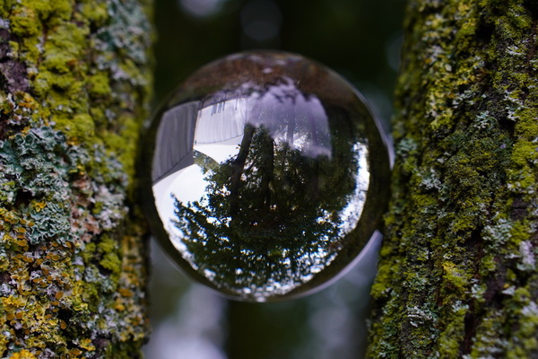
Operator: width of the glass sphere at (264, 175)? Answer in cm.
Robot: 8.0 cm
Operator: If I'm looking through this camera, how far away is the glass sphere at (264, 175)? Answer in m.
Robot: 0.208 m
